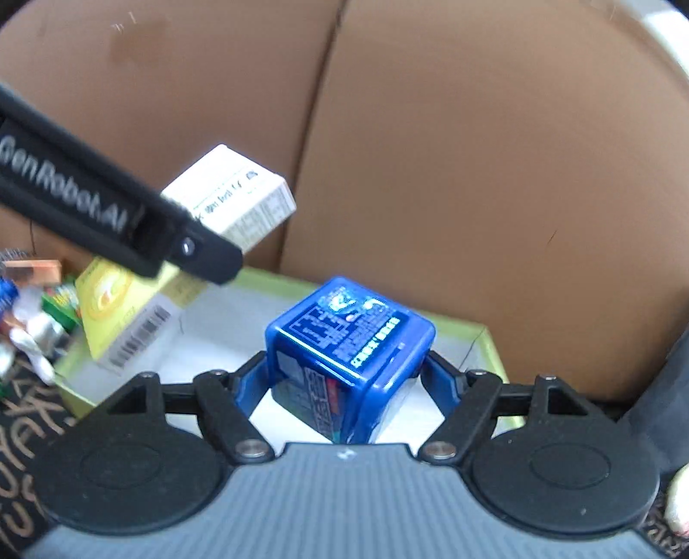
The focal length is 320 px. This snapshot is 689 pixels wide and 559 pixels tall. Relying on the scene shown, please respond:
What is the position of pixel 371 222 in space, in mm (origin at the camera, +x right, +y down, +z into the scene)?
(20, -43, 239)

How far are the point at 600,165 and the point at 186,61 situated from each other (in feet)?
1.155

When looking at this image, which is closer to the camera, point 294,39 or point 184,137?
point 294,39

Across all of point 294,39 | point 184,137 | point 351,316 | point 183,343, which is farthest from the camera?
point 183,343

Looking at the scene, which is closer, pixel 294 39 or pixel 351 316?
pixel 351 316

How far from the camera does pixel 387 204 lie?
0.761 feet

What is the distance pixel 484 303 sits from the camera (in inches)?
10.41

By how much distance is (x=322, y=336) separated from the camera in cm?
11.2

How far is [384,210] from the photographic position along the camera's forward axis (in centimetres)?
23.4

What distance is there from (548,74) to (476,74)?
6.5 cm

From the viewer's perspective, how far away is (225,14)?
0.557ft

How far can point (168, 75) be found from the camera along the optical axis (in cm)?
19.1

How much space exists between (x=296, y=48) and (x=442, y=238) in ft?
0.604

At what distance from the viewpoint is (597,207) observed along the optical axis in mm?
215

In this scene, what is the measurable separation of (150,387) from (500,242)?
9.91 inches

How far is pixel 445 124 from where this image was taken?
202mm

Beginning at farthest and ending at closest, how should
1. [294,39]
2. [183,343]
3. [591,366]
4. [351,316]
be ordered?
[591,366], [183,343], [294,39], [351,316]

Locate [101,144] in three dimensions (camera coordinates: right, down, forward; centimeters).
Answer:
(-22.3, -12.3, 21.2)

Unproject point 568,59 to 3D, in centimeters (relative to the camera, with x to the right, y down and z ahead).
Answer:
(17.9, -17.6, 16.4)

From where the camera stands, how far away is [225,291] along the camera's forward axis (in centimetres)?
24.5

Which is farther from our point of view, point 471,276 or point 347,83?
point 471,276

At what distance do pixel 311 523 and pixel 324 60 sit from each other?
0.248 metres

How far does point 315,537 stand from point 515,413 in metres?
0.074
